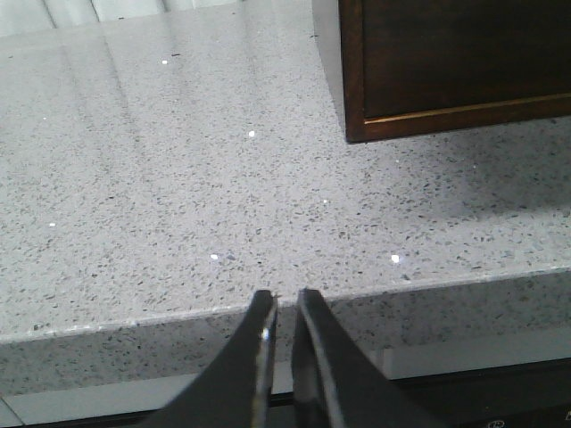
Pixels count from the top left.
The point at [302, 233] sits 224 mm from the camera.
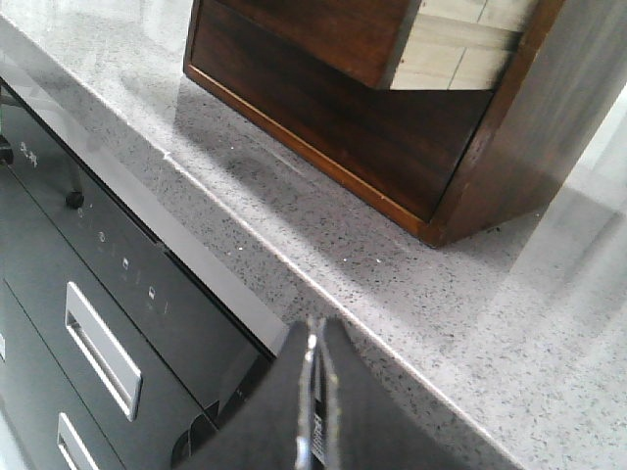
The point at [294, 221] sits 326 mm from the camera.
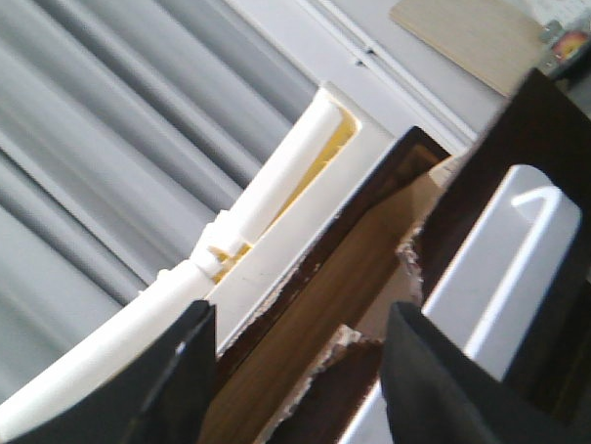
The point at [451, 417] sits 75 mm from the camera.
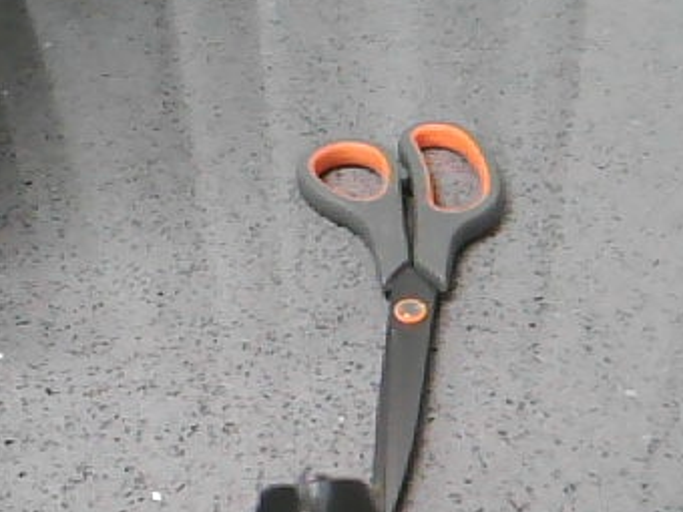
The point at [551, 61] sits 472 mm from the camera.
